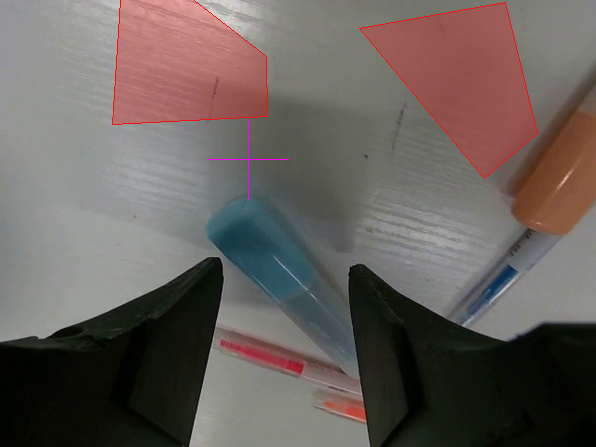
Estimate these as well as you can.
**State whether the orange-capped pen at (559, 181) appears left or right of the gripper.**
Right, that's it.

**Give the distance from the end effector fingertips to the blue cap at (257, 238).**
Approximately 0.020 m.

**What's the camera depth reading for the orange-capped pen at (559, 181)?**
0.126 m, roughly.

